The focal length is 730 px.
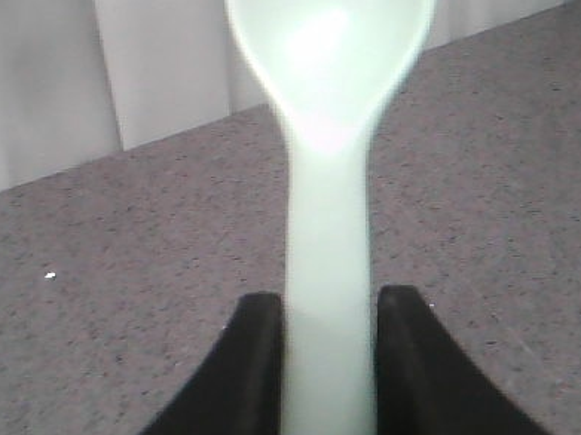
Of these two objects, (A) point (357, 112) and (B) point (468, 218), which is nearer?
(A) point (357, 112)

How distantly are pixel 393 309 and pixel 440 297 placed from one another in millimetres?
393

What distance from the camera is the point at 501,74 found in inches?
26.06

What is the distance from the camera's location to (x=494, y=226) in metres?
0.530

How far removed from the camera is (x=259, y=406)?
85mm

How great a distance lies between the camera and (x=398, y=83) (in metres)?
0.124

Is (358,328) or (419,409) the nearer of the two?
(419,409)

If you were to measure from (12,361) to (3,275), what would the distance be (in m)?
0.073

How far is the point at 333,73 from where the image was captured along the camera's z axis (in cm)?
12.7

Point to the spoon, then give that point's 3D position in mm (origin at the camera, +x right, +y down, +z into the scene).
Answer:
[329,54], at (7, -29, 129)

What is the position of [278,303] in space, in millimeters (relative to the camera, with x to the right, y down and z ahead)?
(-2, 13, 113)

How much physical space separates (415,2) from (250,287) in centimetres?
38.3

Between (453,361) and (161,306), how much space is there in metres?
0.415

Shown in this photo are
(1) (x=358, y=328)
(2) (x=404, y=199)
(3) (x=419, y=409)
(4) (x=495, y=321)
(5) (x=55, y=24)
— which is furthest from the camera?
(2) (x=404, y=199)

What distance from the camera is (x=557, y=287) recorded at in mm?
490

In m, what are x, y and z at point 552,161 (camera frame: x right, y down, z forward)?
(0.208, -0.044, 0.577)

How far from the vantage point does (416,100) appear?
640 millimetres

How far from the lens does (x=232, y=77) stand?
61.4 cm
